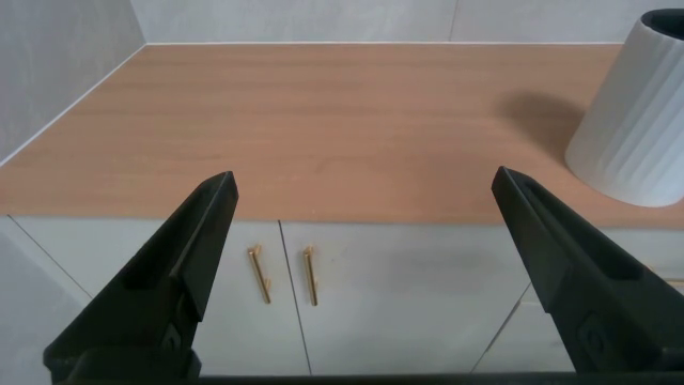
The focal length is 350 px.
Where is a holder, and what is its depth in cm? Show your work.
Pixel: (631, 118)
Edges: (624, 43), (624, 201)
Size in the image = 201 - 43 = 158 px
Actual size ≈ 19.6 cm
Depth = focal length * actual size / size in the image = 350 * 19.6 / 158 = 43.4 cm
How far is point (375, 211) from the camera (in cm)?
44.9
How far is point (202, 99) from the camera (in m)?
0.673
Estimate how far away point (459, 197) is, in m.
0.465
